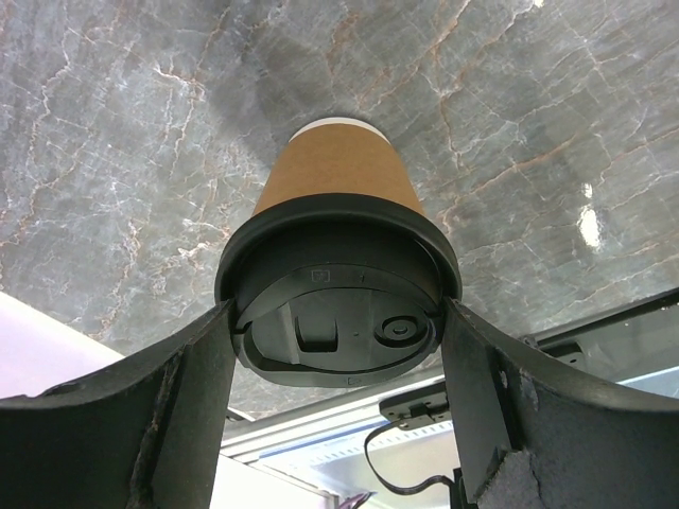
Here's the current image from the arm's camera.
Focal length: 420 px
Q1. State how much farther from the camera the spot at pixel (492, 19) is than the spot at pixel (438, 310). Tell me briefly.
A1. Depth difference is 3.5 cm.

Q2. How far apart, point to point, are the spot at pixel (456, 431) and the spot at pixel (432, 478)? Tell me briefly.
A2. I get 28.5 cm.

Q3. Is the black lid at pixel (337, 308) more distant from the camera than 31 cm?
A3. no

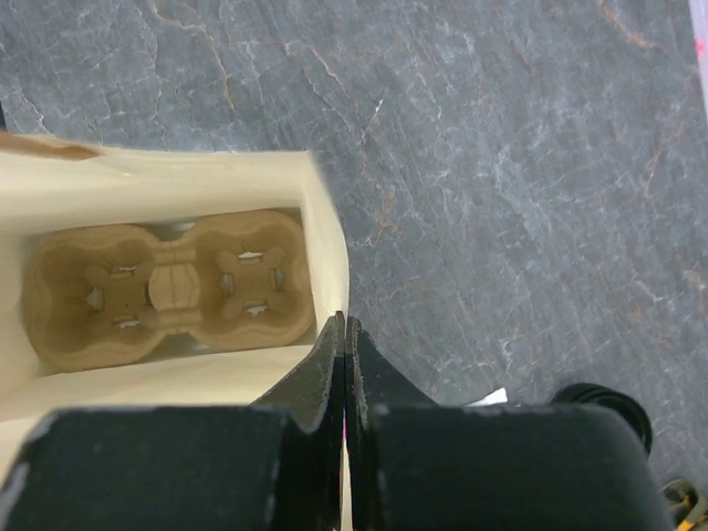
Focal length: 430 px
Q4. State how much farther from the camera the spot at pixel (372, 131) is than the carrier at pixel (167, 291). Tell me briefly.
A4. Depth difference is 9.3 cm.

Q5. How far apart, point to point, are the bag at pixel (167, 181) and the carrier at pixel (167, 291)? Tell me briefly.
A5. I get 8.1 cm.

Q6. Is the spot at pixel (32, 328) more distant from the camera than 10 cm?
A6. yes

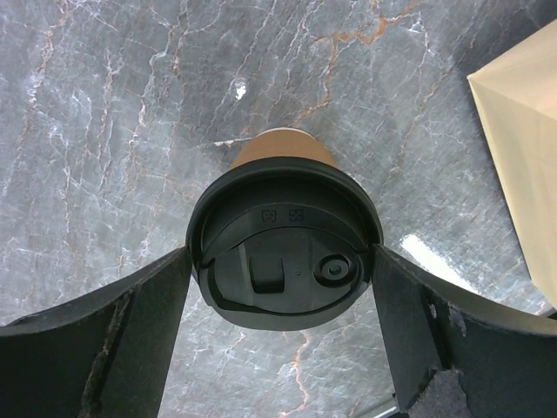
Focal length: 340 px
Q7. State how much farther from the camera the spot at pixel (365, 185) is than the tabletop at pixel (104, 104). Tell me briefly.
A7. Depth difference is 3.2 cm.

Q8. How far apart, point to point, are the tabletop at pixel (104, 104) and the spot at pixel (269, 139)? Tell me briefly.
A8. I get 10.7 cm.

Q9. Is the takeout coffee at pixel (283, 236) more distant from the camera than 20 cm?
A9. no

